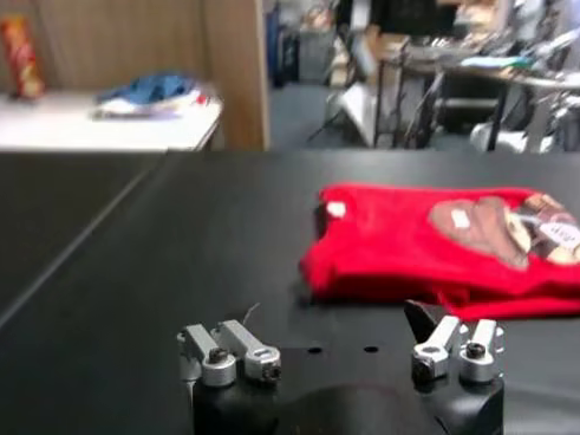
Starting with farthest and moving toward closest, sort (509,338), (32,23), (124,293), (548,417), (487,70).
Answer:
(487,70), (32,23), (124,293), (509,338), (548,417)

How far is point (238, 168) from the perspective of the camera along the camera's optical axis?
2.129 feet

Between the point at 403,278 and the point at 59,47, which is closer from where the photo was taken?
the point at 403,278

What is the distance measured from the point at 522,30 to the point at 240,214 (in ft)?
9.709

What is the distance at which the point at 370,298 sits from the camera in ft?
1.150

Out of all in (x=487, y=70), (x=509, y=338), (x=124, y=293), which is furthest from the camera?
(x=487, y=70)

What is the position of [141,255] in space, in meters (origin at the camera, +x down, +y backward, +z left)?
(0.040, -0.420, 0.155)

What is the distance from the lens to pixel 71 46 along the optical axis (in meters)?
1.323

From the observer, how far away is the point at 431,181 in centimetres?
60.3

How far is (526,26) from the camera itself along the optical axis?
2.540m

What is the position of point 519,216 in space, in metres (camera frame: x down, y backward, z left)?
(-0.001, -0.409, -0.254)

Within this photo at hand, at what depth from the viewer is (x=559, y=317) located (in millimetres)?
327

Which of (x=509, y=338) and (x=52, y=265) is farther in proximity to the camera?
(x=52, y=265)

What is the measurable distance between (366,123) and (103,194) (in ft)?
9.935

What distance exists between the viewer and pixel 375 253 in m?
0.360

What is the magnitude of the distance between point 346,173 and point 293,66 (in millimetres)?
6280

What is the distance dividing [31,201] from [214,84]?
2.740 ft

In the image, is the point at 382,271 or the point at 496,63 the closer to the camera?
the point at 382,271

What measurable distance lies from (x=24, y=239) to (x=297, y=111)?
4256 millimetres

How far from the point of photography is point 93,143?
0.794 meters

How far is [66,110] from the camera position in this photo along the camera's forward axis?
1025 millimetres

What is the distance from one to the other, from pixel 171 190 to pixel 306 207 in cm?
20.0

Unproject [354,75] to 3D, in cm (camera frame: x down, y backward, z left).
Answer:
(-146.7, -396.5, -67.5)
